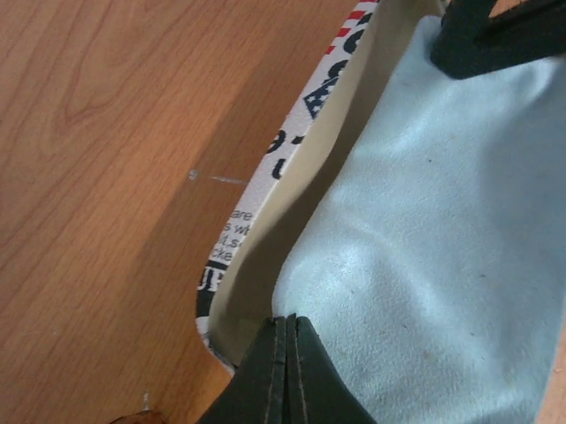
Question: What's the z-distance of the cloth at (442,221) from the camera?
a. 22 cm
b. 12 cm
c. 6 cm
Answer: b

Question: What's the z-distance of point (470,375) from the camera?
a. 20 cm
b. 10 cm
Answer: b

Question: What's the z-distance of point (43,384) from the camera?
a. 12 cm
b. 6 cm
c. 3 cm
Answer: a

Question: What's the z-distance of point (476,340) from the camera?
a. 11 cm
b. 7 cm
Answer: a

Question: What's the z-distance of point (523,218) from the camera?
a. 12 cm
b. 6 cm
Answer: a

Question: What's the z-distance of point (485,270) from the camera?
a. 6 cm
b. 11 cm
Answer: b

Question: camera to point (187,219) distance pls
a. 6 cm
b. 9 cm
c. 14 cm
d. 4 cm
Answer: c

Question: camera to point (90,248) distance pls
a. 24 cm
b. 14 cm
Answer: b

